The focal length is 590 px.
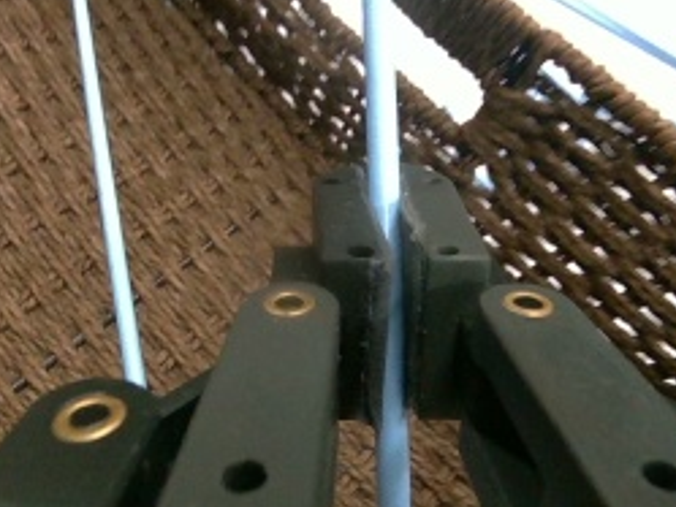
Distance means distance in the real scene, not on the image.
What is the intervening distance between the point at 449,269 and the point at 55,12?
10.24 inches

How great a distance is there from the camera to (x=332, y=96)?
0.25 m

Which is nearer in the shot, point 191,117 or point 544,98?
point 544,98

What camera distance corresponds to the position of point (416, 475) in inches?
8.52

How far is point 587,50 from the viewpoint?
0.39 m

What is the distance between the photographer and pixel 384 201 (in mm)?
108

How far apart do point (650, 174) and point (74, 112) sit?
22.0cm

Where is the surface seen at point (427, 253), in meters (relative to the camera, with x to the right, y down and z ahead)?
(0.013, 0.000, 0.087)

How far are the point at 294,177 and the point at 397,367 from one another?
0.18 m

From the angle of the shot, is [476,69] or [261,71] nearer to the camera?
[476,69]

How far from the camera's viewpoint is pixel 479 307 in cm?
8.0

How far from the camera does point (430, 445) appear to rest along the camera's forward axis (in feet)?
0.73

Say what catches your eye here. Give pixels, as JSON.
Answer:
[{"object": "wire", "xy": [381, 147]}]

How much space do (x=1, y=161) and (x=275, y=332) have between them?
20.4 cm

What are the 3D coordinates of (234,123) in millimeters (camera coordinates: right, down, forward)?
(-47, -59, 271)

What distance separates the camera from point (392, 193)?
109 mm

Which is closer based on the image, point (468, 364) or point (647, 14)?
point (468, 364)

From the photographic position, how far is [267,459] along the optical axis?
5.4cm
